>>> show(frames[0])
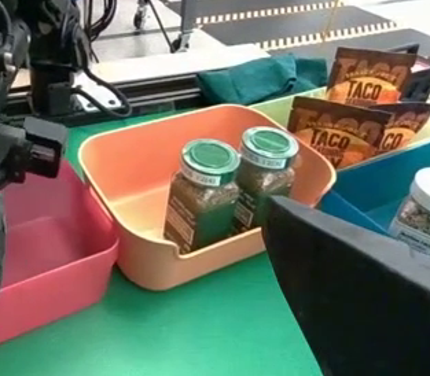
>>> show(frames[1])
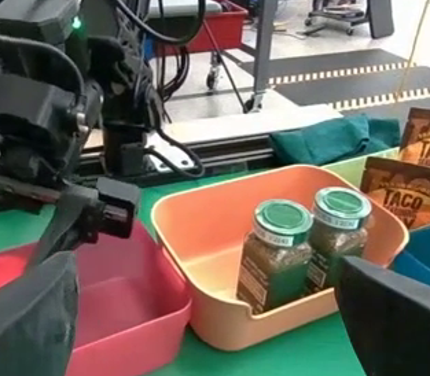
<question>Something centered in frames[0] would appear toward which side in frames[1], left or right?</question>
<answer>right</answer>
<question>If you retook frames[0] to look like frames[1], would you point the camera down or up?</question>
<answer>up</answer>
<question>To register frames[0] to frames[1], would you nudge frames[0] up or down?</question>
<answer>down</answer>
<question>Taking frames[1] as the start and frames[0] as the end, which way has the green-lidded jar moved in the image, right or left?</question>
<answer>left</answer>
